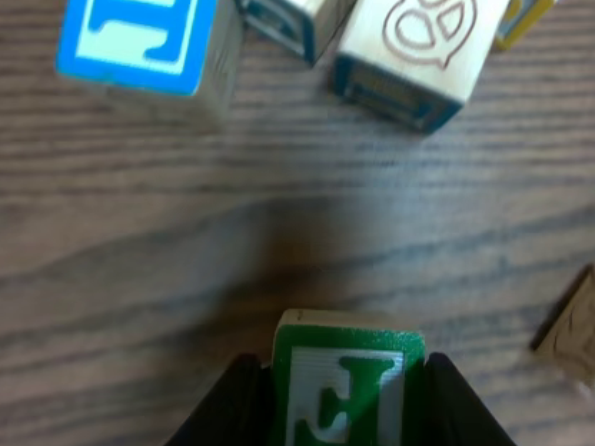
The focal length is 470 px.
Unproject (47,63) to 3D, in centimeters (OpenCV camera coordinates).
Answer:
(-6.7, -4.3, 12.9)

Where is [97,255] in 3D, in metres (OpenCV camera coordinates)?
(-0.053, 0.009, 0.127)

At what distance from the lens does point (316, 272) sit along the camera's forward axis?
0.406 ft

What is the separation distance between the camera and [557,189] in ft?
0.397

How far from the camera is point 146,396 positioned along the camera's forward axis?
125 mm

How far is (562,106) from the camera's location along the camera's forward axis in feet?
0.398

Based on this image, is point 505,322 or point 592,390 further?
point 505,322

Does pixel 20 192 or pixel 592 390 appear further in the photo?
pixel 20 192

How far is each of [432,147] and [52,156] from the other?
102 mm

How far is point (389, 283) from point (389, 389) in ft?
0.147

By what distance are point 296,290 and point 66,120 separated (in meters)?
0.077

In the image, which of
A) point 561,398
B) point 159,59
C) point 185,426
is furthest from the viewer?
point 561,398

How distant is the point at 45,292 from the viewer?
0.418ft

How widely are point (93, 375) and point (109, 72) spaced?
0.078 meters

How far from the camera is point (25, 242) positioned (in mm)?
128

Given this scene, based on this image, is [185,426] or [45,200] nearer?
[185,426]

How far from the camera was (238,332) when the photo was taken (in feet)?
0.408

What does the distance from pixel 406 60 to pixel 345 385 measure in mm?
64

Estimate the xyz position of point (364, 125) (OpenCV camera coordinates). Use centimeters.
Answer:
(1.8, -2.6, 12.4)

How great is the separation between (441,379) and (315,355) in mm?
22

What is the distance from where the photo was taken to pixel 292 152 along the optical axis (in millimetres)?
125

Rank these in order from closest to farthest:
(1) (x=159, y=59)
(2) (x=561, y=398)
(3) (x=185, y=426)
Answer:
(3) (x=185, y=426) < (1) (x=159, y=59) < (2) (x=561, y=398)

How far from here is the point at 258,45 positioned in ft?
0.414
